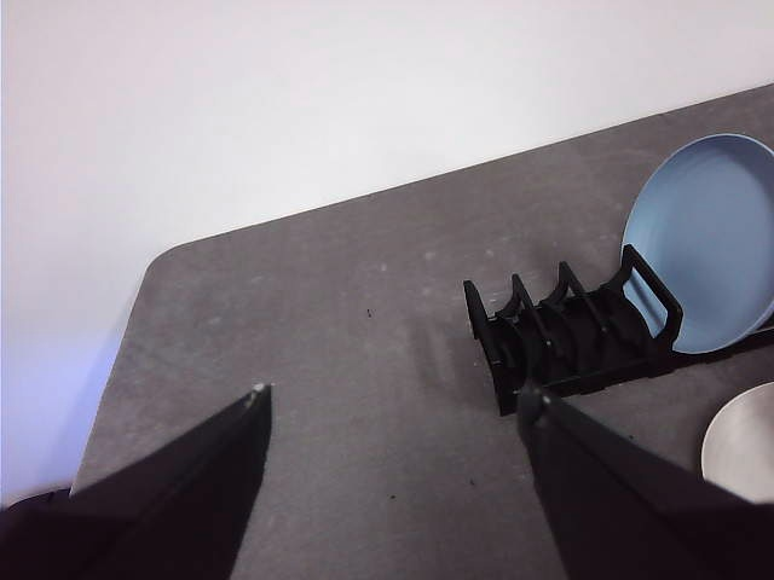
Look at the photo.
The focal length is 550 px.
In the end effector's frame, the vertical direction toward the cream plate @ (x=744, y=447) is down.
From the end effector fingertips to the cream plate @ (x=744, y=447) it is 0.445 metres.
